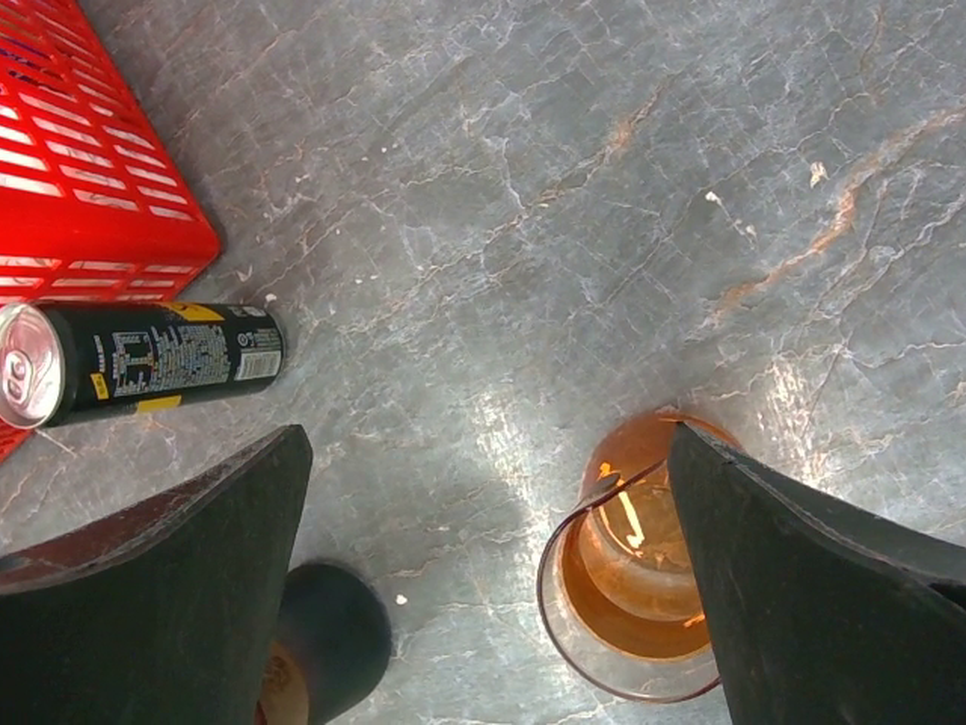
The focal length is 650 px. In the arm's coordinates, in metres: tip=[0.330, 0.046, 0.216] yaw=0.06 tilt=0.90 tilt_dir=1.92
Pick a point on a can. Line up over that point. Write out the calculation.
Can: pixel (86, 361)
Where the gripper would land: (622, 383)
Offset right in the image ≈ -0.209 m
Offset up in the image ≈ 0.015 m
Image right, in the arm's axes = (cos(yaw), sin(yaw)) = (cos(0.06), sin(0.06)) = (0.998, 0.060)
Image up, in the arm's axes = (-sin(yaw), cos(yaw)) = (-0.060, 0.998)
Move = offset right × image right + offset up × image up = -0.209 × (0.998, 0.060) + 0.015 × (-0.060, 0.998) = (-0.209, 0.002) m
Goal = tip + move = (0.330, 0.046) + (-0.209, 0.002) = (0.121, 0.048) m
Distance to move = √((-0.209)² + 0.002²) = 0.209 m
Lined up already (within 0.02 m)? 0.209 ≥ 0.02, so no
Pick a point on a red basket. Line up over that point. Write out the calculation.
Red basket: pixel (24, 197)
Where the gripper would land: (622, 383)
Offset right in the image ≈ -0.234 m
Offset up in the image ≈ 0.086 m
Image right, in the arm's axes = (cos(yaw), sin(yaw)) = (cos(0.06), sin(0.06)) = (0.998, 0.060)
Image up, in the arm's axes = (-sin(yaw), cos(yaw)) = (-0.060, 0.998)
Move = offset right × image right + offset up × image up = -0.234 × (0.998, 0.060) + 0.086 × (-0.060, 0.998) = (-0.239, 0.072) m
Goal = tip + move = (0.330, 0.046) + (-0.239, 0.072) = (0.091, 0.118) m
Distance to move = √((-0.239)² + 0.072²) = 0.250 m
Lined up already (within 0.02 m)? 0.250 ≥ 0.02, so no
